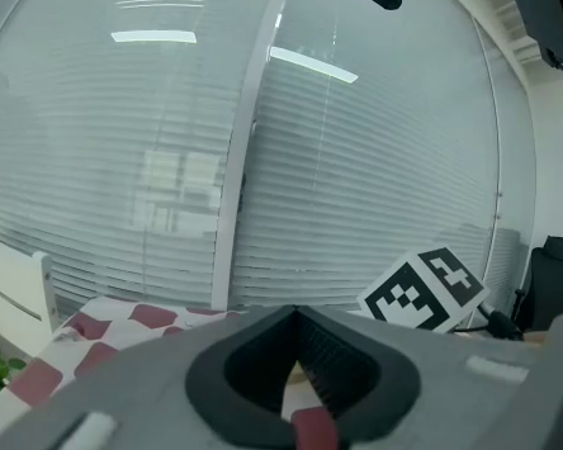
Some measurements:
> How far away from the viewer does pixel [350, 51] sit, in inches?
13.7 inches
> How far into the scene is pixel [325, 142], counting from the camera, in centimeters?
37.7 centimeters
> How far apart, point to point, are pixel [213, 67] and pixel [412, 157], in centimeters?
52.2 centimeters
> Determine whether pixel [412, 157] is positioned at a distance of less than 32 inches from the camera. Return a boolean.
true
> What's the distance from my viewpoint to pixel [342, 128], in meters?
0.379 meters
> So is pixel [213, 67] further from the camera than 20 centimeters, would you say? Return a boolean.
true
